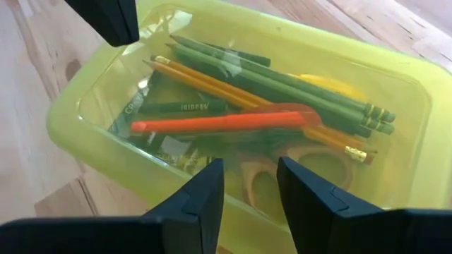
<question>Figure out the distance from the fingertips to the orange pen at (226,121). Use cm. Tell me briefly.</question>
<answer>Roughly 7.0 centimetres.</answer>
